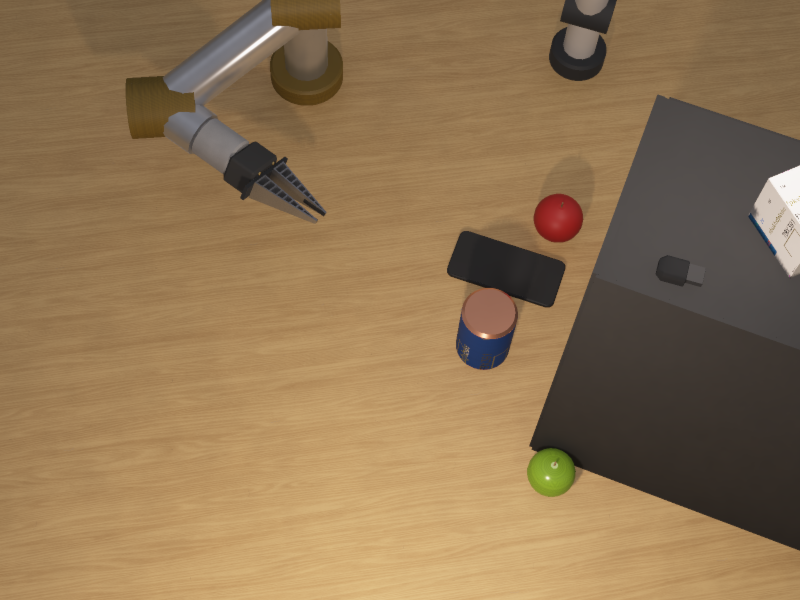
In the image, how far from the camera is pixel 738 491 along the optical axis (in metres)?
1.58

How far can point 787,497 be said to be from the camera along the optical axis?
1544 millimetres

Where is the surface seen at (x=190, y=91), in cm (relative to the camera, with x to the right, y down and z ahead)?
(-28.2, -28.1, 174.1)

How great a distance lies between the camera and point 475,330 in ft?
5.49

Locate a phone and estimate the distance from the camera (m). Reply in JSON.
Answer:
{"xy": [506, 268], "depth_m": 1.830}

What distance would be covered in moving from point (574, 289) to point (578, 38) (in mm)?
386

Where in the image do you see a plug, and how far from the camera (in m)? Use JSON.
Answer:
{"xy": [679, 271], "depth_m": 1.260}

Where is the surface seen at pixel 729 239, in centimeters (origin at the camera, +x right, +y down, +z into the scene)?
(33.0, -6.1, 129.6)

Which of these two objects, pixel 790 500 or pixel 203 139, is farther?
pixel 203 139

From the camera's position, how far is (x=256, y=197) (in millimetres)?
1733

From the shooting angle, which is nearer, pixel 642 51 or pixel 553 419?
pixel 553 419

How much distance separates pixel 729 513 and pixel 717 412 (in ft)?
0.93

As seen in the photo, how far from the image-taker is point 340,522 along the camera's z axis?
1.67 meters

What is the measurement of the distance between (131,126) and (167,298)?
241 mm

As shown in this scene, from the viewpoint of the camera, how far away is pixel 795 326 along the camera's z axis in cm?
125.6

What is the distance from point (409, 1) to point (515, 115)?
0.873 ft

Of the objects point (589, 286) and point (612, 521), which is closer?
point (589, 286)

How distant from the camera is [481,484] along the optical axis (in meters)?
1.70

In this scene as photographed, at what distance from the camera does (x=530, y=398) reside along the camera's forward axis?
1.75 m
